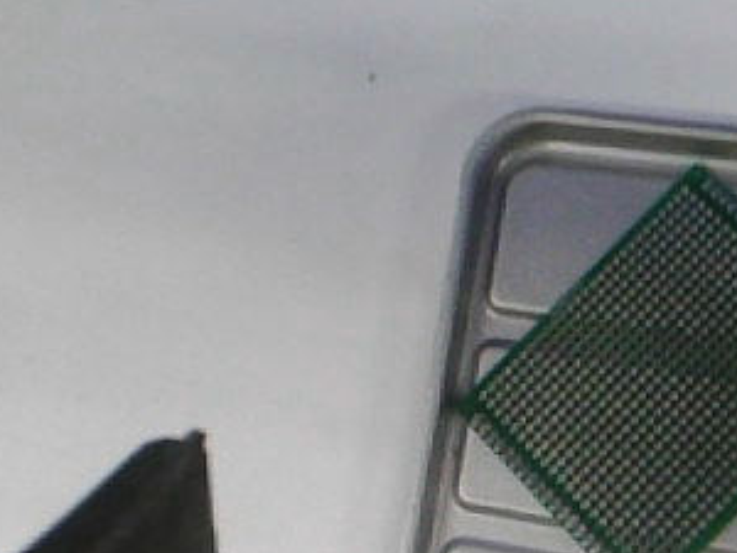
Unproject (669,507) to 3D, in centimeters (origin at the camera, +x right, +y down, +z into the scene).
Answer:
(6.5, 5.0, 25.9)

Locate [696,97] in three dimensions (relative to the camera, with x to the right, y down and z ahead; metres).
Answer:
(0.077, -0.042, 0.276)

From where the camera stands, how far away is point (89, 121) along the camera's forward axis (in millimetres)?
319

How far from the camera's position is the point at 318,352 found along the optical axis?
29.1cm

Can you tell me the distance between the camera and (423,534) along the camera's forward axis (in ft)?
0.90

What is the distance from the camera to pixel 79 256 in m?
0.31

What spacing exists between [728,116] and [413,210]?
0.08m

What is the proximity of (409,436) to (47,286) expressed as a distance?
0.330 ft

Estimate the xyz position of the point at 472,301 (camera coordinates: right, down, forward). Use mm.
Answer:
(24, 6, 279)

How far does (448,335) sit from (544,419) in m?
0.03

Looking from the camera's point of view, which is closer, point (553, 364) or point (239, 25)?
point (553, 364)

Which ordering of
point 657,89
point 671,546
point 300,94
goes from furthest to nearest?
point 300,94
point 657,89
point 671,546

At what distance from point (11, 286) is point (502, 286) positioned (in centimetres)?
12.5

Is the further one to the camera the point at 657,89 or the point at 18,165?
the point at 18,165

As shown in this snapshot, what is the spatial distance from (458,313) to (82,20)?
0.13 m

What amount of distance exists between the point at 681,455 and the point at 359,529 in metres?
0.07

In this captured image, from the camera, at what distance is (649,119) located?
0.27 meters

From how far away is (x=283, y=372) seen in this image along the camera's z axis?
0.29m

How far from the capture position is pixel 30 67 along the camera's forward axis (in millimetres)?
327

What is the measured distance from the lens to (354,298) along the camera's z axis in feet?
0.95

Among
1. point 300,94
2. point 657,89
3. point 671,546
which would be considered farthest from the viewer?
point 300,94

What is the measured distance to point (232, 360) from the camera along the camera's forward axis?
296mm

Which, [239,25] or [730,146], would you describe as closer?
[730,146]
